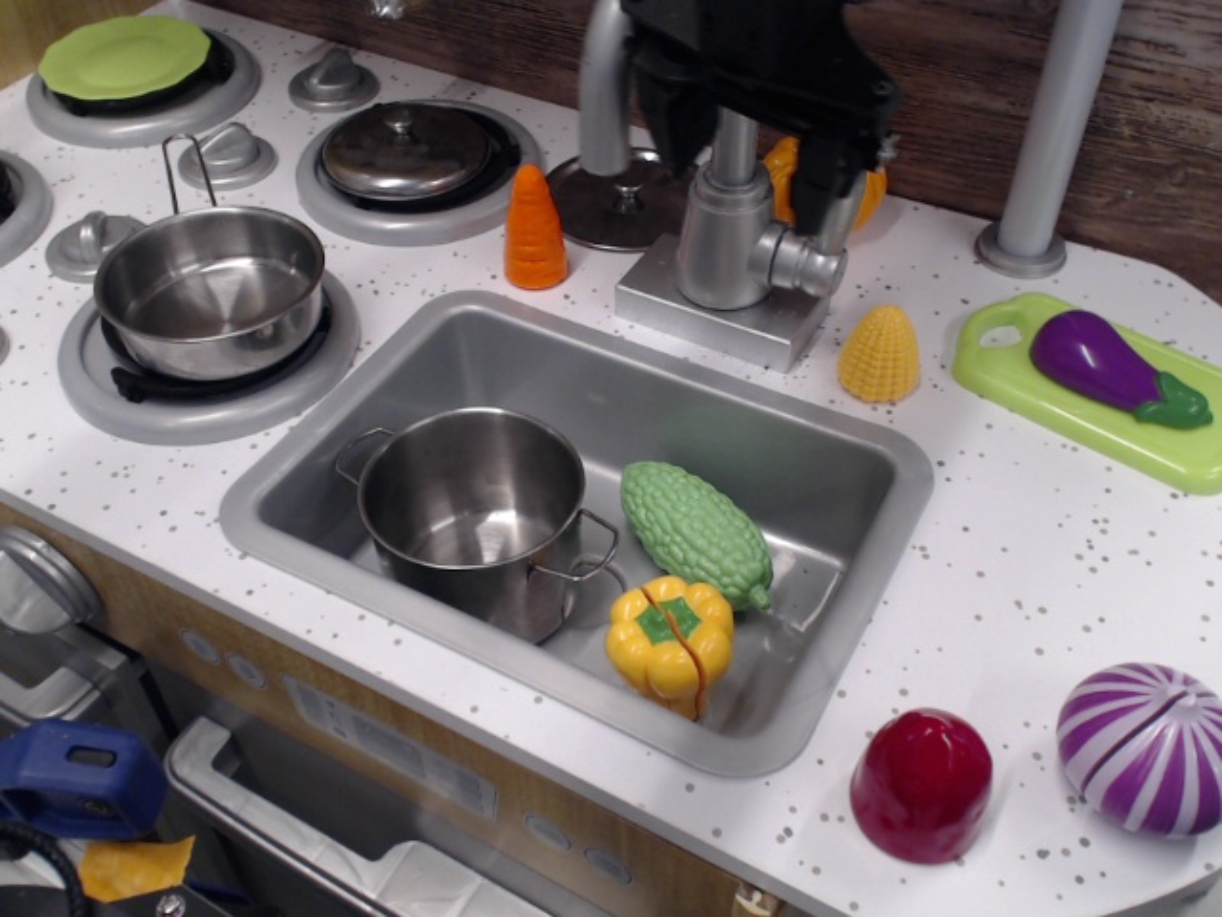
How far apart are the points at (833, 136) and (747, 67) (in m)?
0.03
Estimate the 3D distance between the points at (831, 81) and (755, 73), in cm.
2.3
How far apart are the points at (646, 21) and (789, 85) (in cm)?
6.1
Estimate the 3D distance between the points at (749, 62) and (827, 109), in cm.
2.8
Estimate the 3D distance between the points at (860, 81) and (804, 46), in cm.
2.2
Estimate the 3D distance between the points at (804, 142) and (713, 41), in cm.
4.1
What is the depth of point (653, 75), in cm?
37.9
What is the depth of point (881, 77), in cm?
34.1
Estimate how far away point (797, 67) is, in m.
0.35
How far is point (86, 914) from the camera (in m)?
0.25
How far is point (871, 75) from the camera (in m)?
0.34
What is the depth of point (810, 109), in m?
0.36
